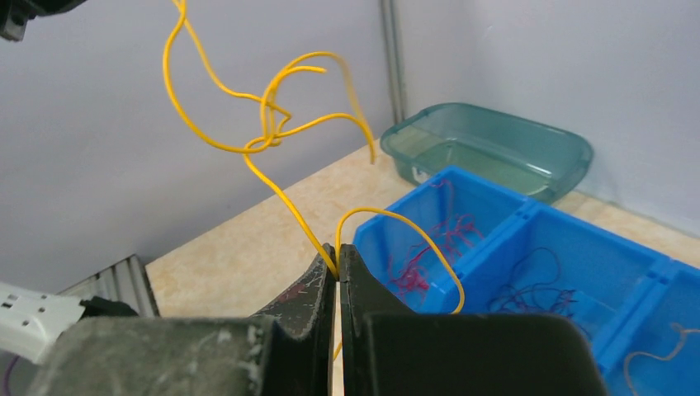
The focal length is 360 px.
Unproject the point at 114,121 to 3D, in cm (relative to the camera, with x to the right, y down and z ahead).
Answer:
(-41.6, -13.9, 62.3)

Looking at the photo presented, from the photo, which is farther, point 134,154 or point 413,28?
point 413,28

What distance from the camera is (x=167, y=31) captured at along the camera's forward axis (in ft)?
2.017

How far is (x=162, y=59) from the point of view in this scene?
62.7 centimetres

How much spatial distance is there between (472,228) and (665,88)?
332mm

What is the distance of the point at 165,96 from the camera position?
65.3 centimetres

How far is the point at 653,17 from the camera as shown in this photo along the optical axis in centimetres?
47.5

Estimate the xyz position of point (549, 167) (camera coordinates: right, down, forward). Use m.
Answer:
(0.386, -0.065, 0.687)

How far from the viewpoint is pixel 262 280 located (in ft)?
2.027

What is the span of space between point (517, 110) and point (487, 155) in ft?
0.373

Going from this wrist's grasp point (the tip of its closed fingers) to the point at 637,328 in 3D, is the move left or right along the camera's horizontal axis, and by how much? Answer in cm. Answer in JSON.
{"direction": "right", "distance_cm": 27.8}

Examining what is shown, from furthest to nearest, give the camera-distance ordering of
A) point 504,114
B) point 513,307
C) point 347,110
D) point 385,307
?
1. point 347,110
2. point 504,114
3. point 513,307
4. point 385,307

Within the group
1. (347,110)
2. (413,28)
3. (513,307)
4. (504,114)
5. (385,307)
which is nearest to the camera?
(385,307)

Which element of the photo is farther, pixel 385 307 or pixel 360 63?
pixel 360 63

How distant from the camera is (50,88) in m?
0.557

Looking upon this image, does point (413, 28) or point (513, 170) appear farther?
point (413, 28)

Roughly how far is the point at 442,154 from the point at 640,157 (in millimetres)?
363

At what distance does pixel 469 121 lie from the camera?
814mm

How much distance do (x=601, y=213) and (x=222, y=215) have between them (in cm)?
75.1

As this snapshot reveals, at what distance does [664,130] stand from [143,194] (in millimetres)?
899

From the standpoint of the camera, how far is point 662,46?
48.2 cm

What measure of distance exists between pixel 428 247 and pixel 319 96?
1.512 ft

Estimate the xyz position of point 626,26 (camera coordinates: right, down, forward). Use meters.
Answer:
(0.394, -0.248, 0.504)

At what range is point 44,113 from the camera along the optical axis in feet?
1.849

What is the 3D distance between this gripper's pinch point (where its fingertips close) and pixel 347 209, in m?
0.580

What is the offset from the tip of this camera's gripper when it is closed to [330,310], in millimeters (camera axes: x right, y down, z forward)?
(0, 4, -70)

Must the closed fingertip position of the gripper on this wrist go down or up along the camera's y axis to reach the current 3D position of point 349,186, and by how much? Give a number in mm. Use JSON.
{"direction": "up", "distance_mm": 50}
